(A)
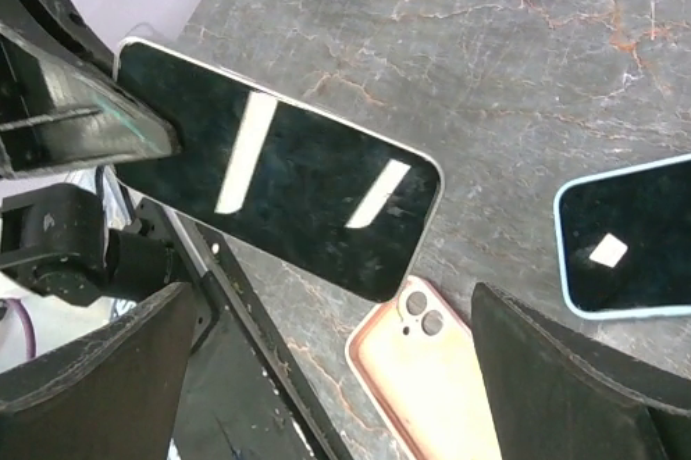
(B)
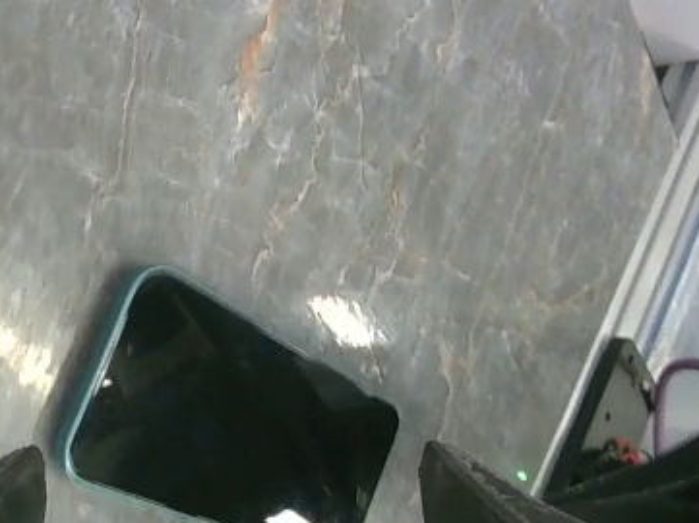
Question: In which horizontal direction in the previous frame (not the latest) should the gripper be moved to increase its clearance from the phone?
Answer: Left.

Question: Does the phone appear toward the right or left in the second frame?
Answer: Left.

